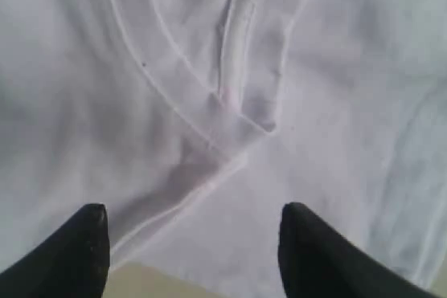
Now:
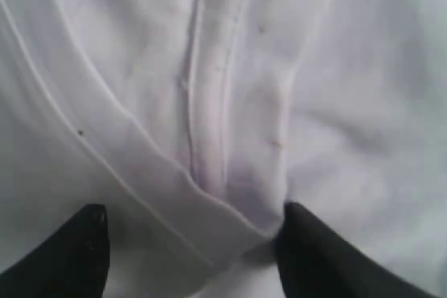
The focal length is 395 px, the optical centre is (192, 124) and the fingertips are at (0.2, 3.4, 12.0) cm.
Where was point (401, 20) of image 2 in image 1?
out of view
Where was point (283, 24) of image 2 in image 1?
out of view
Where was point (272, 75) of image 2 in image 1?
[280, 20]
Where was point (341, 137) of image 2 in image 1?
[321, 72]
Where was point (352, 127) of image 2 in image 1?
[329, 64]
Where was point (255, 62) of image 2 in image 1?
[269, 14]
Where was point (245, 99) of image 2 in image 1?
[261, 40]
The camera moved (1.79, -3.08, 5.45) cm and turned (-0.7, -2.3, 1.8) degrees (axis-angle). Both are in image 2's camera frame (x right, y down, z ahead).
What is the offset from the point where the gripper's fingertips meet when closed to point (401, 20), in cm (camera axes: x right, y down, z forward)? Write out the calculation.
Match in image 1: out of view, so can't triangulate
Estimated depth ≈ 10.9 cm
Right of the camera = (x - centre x) × depth / focal length = (401 - 192) × 10.9 / 395 = 5.8 cm
Down from the camera = (y - centre y) × depth / focal length = (20 - 124) × 10.9 / 395 = -2.9 cm
Offset = (right, down, depth) - fingertips = (5.8, -2.9, 10.9) - (0.2, 3.4, 12.0) = (5.6, -6.3, -1.1) cm
Would closing now pinch that exact spot? no
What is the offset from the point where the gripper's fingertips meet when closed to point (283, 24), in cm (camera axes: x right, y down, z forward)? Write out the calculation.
Match in image 1: out of view, so can't triangulate
Estimated depth ≈ 11.1 cm
Right of the camera = (x - centre x) × depth / focal length = (283 - 192) × 11.1 / 395 = 2.6 cm
Down from the camera = (y - centre y) × depth / focal length = (24 - 124) × 11.1 / 395 = -2.8 cm
Offset = (right, down, depth) - fingertips = (2.6, -2.8, 11.1) - (0.2, 3.4, 12.0) = (2.4, -6.2, -0.9) cm
Would closing now pinch that exact spot? no
